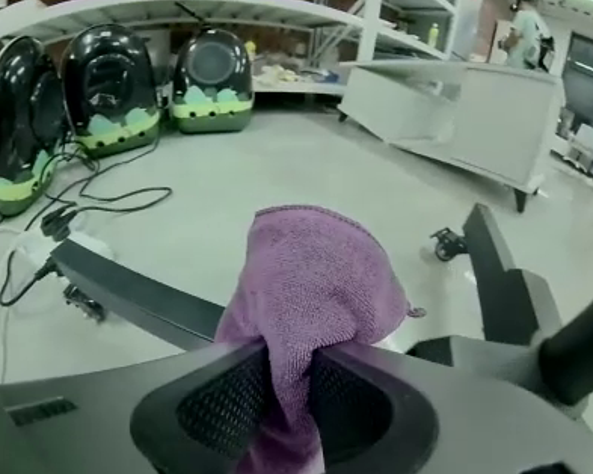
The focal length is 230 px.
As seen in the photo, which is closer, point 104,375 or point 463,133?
point 104,375

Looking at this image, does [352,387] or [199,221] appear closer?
[352,387]

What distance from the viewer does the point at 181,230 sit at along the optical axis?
0.385 metres

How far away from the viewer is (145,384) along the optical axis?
59 mm

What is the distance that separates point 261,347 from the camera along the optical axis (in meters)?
0.096

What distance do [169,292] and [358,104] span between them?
117.5cm

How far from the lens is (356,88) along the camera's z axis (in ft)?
3.245

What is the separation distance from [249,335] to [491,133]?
0.879m

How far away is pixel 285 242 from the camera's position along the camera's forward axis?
10.6 centimetres

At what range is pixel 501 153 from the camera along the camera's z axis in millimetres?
553

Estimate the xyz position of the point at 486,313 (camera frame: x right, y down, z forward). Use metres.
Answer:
(0.201, 0.083, 0.196)

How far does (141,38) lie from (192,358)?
0.914 meters

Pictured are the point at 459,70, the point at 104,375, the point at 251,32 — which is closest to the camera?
the point at 104,375

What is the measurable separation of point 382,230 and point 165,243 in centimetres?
41.6

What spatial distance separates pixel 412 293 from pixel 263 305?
12.24 inches

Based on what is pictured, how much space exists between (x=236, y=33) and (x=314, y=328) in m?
1.903

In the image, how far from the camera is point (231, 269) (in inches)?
13.10

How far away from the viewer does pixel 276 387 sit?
0.097 metres

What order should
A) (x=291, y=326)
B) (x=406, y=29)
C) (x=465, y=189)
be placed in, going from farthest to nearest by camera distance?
(x=406, y=29) → (x=465, y=189) → (x=291, y=326)

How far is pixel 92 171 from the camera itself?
52.4cm

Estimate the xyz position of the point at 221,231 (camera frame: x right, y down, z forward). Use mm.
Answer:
(-135, -9, 396)

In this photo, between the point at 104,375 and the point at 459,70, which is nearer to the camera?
the point at 104,375

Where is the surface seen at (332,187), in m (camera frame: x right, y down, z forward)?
(0.096, -0.129, 0.587)
